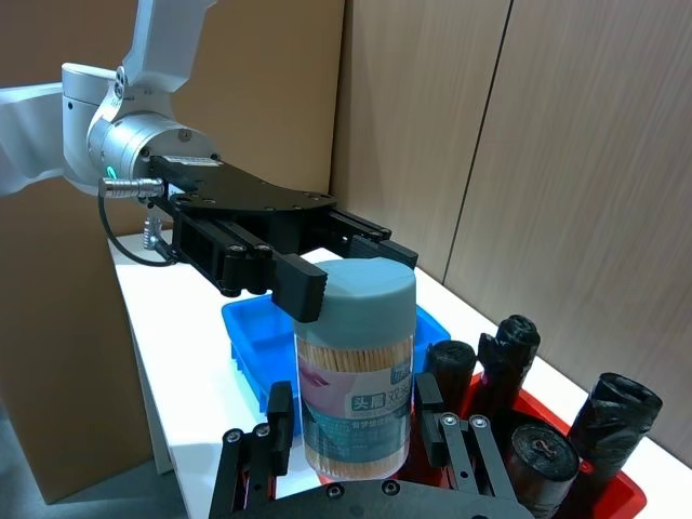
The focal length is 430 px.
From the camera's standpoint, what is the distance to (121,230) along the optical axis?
784 mm

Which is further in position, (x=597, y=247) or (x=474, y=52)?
(x=474, y=52)

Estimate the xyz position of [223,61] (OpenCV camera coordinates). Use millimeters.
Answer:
(-218, -360, 764)

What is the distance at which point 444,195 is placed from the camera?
2.356 feet

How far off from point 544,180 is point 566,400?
0.289m

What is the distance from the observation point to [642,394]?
1.108ft

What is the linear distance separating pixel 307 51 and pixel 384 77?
17.0 cm

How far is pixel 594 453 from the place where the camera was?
1.126 ft

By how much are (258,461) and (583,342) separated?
545mm

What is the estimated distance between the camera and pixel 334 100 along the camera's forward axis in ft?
3.011

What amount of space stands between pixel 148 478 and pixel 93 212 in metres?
0.687

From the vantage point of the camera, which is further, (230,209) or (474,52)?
(474,52)

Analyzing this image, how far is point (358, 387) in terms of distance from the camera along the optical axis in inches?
5.90

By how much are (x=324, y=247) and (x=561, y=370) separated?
51.2 cm

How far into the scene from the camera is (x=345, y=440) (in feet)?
0.481

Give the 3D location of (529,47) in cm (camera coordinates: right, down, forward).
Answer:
(24.0, -27.8, 54.9)

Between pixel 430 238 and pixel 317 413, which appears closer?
pixel 317 413

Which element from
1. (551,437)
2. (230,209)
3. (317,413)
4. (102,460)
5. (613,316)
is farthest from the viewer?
(102,460)

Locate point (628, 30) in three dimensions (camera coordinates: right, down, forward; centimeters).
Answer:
(30.6, -24.7, 45.4)

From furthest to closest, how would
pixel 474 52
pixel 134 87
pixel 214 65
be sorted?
pixel 214 65 > pixel 474 52 > pixel 134 87

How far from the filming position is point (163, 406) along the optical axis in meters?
0.471

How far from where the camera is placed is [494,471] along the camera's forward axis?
123 mm

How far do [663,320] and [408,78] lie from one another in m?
0.529
